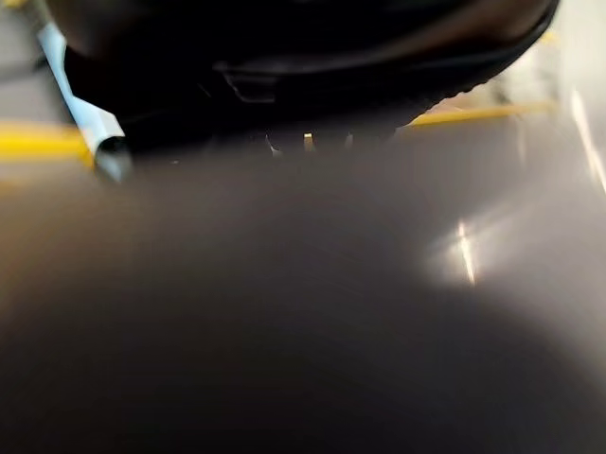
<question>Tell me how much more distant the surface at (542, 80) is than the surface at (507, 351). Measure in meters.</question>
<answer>0.070</answer>
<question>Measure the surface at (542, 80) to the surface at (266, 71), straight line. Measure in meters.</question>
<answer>0.147</answer>
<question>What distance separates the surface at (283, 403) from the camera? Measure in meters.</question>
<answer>0.047</answer>
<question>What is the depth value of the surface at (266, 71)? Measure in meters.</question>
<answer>0.041</answer>
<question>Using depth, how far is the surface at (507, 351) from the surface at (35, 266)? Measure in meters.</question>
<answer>0.088</answer>
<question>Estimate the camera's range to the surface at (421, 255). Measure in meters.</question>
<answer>0.066</answer>
